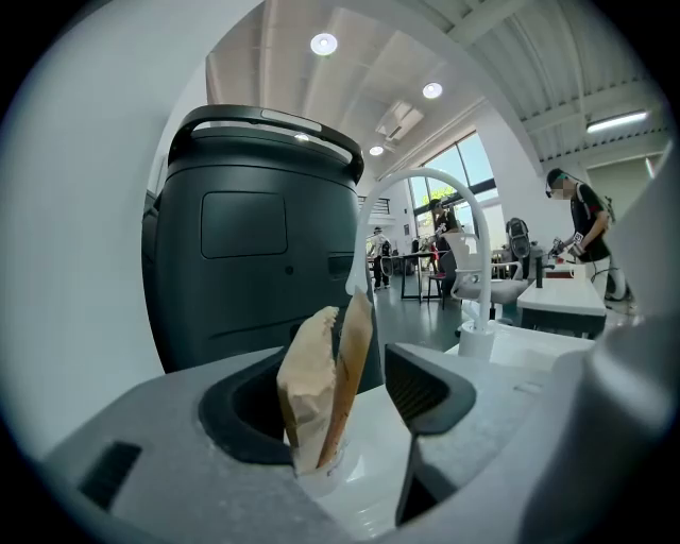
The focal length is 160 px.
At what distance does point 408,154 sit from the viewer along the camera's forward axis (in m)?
4.805

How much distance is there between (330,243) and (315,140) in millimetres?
282

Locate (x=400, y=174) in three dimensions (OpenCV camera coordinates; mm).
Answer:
(81, -129, 197)

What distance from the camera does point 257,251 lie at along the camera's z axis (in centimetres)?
27.2

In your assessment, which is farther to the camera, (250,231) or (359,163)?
(359,163)

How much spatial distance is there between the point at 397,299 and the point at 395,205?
5108 mm

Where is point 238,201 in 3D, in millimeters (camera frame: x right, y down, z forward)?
(-189, -123, 253)

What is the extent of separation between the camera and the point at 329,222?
0.363m

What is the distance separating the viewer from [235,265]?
0.251 meters

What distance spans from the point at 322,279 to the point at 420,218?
21.736 ft

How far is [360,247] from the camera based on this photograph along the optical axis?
209 millimetres

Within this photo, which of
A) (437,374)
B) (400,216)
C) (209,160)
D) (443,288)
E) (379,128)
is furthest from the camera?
(400,216)

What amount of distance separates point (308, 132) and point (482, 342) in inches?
19.56

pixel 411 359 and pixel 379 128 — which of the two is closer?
pixel 411 359

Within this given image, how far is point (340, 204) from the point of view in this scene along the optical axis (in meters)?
0.389

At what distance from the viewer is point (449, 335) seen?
1.264 m

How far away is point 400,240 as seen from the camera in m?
6.527
